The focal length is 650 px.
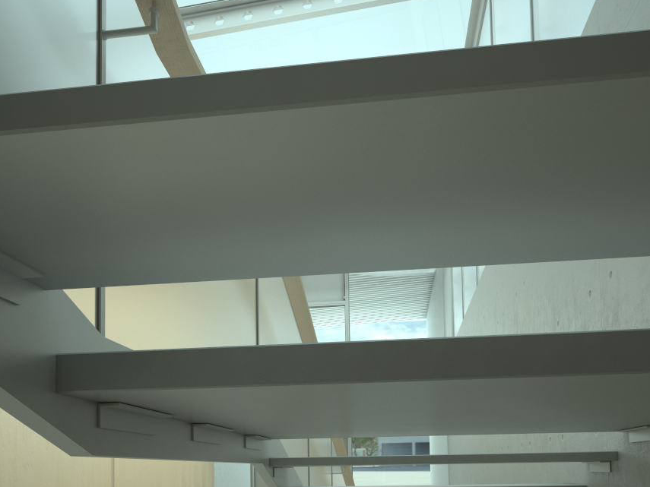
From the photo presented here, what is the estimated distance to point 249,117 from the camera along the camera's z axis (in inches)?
24.9

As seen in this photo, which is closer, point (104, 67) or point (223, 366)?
point (223, 366)

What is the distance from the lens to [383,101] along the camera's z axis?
24.2 inches

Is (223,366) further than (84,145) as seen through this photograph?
Yes

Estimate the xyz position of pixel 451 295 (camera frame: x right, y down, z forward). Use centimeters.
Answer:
(217, 88, 1136)

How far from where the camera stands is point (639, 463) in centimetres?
238

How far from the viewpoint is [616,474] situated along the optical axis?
104 inches

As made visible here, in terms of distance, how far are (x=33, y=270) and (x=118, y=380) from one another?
0.22 meters

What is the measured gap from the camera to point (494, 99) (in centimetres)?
62

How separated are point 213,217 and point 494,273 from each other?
5.71 m

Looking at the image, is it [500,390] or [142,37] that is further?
[142,37]

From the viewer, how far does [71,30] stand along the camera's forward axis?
1.42m

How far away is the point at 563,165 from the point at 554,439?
3.42 metres

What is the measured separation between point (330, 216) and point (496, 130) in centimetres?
25

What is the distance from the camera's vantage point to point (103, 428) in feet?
4.11

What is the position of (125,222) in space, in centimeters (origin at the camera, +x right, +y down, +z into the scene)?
(-25, -2, 85)

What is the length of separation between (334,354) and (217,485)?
1237 centimetres

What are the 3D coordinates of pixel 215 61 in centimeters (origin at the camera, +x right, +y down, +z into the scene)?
(-125, -198, 820)

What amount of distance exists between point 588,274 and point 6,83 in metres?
2.76

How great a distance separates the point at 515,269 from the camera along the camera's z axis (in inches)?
205

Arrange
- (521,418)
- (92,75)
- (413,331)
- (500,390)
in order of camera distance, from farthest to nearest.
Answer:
(413,331) > (521,418) > (92,75) > (500,390)

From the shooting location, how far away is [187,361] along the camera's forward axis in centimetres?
109

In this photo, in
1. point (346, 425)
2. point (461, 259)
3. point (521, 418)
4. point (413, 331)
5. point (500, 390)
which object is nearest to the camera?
point (461, 259)
